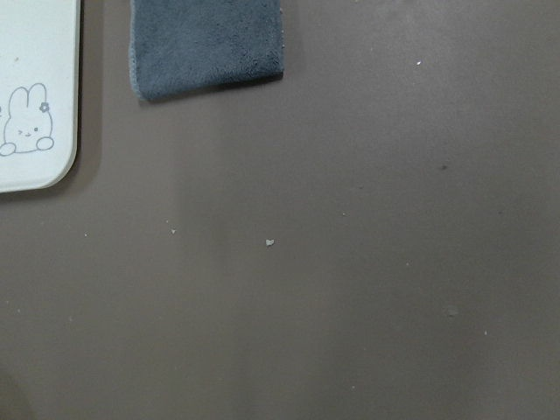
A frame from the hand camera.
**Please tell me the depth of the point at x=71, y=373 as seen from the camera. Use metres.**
0.32 metres.

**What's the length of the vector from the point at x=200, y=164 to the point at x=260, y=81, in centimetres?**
8 centimetres.

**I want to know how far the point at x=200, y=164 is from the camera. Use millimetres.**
314 millimetres.

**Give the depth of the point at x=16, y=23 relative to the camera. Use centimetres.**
38 centimetres.

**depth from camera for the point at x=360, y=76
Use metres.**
0.29 metres.

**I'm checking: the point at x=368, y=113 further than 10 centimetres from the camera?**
Yep.

